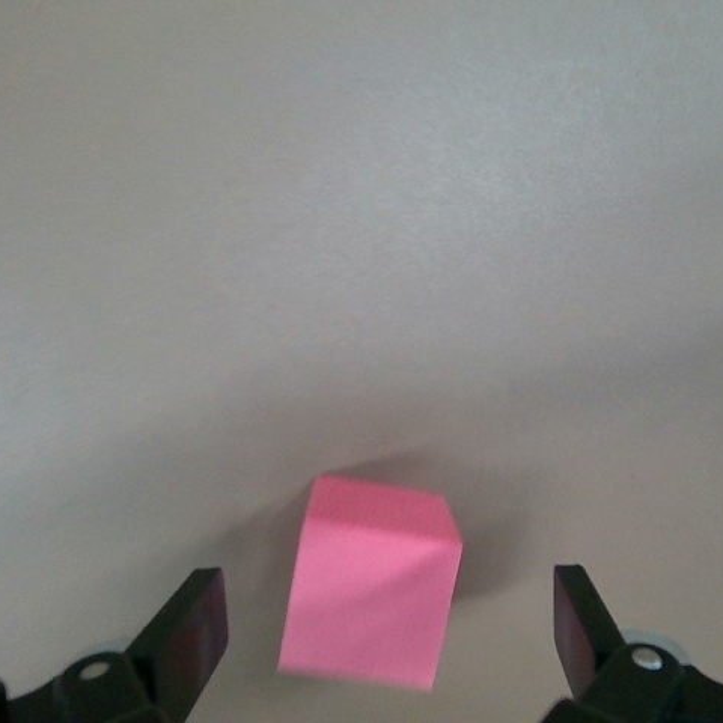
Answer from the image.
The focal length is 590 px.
In a straight line, how far is the pink block at (381, 546) from the fingertips?
1. 2.6 centimetres
2. 11.1 centimetres
3. 1.2 centimetres
4. 5.3 centimetres
4

